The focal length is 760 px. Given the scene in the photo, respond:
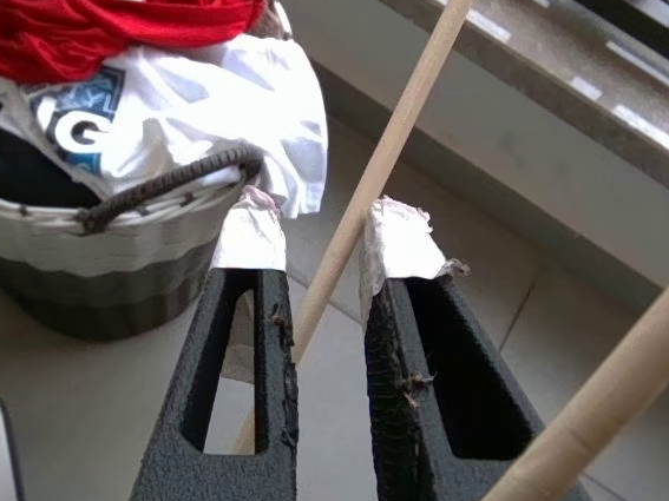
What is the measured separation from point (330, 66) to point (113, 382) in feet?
1.55

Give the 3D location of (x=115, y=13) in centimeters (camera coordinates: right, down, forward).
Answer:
(-17.0, -18.3, 58.1)

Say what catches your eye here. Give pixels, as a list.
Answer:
- hanger rod (432, 60)

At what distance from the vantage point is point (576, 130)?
85.9 centimetres

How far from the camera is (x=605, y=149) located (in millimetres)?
859

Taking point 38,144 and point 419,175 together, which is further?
point 419,175

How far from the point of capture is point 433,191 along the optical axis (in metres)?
1.05

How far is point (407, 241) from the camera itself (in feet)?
0.34

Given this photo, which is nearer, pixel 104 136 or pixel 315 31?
pixel 104 136

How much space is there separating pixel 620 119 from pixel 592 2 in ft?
0.41

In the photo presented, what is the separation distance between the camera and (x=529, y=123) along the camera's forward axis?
89.0cm

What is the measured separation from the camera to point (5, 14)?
551 mm

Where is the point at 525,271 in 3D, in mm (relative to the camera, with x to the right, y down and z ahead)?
(248, 28, 1043)

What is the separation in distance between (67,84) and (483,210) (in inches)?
24.63

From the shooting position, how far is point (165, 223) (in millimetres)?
579

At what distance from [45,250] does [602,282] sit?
2.403 feet

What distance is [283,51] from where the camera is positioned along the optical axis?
25.05 inches

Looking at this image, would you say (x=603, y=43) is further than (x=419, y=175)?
No
